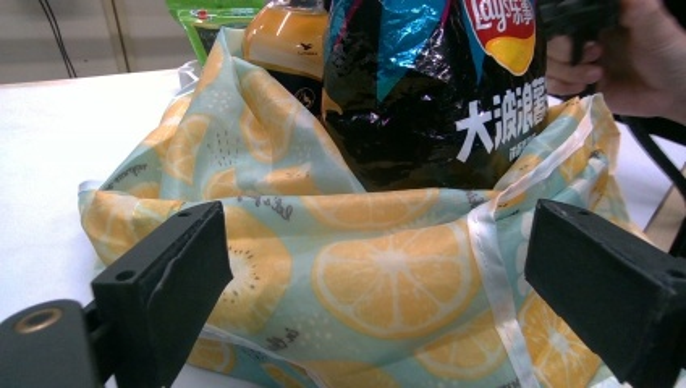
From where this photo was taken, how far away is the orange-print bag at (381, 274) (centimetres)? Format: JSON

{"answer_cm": 11}

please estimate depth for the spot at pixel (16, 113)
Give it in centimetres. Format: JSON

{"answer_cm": 32}

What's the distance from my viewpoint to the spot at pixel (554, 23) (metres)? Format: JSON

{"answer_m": 0.26}

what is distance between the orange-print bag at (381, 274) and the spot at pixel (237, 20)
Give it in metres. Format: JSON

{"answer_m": 0.41}

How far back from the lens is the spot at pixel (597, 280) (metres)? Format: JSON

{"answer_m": 0.07}

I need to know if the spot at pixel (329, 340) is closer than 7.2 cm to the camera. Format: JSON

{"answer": false}

